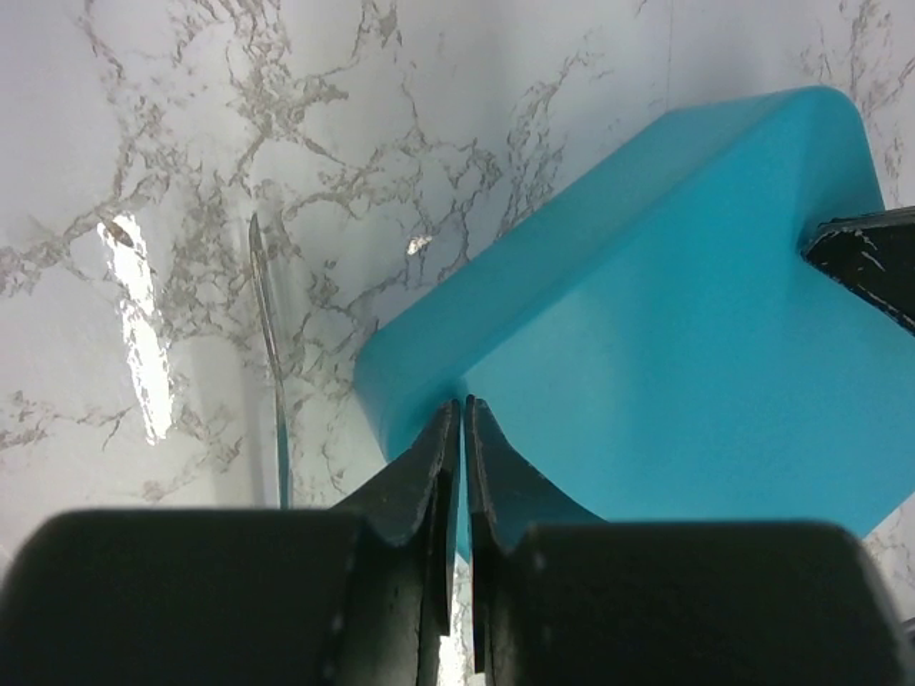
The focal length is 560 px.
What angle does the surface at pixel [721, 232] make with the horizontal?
Approx. 2°.
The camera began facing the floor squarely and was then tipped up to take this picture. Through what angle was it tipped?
Approx. 24°.
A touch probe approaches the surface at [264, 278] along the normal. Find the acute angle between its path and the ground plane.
Approx. 90°.
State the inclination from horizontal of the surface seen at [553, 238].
Approx. 89°.
